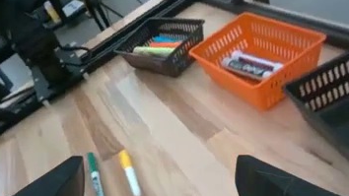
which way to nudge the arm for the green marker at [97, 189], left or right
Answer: left
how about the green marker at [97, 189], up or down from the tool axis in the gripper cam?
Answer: down
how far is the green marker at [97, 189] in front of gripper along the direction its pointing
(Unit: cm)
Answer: 27.8 cm
